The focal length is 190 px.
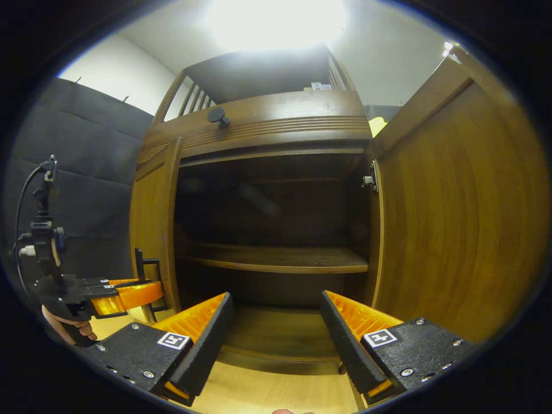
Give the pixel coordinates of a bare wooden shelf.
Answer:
(280, 259)

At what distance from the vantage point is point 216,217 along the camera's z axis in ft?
2.23

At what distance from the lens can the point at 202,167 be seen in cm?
36.6

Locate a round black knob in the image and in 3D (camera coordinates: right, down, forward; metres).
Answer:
(218, 117), at (-0.108, -0.192, 0.294)

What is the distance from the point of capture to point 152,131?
0.39 meters

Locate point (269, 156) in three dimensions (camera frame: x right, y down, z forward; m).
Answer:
(-0.012, -0.101, 0.315)

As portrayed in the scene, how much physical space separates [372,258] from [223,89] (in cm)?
91.9

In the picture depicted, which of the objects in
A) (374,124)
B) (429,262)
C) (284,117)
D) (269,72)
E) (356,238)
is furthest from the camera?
(374,124)

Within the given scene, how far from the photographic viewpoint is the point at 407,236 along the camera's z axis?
0.16m

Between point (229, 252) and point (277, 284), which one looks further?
point (277, 284)

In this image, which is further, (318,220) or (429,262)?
(318,220)

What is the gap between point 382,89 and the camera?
95.2cm

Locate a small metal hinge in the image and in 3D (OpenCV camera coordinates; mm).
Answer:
(368, 180), at (142, -47, 256)

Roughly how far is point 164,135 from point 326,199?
21.24 inches

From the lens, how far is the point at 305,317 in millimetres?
521

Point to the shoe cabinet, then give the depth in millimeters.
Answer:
(263, 123), 311 millimeters

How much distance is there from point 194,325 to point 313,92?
17.07 inches

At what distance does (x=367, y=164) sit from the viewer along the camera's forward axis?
273 millimetres

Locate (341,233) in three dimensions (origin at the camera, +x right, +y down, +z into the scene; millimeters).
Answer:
(219, 99, 583)

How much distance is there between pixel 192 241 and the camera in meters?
0.62

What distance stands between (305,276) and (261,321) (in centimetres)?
24.3
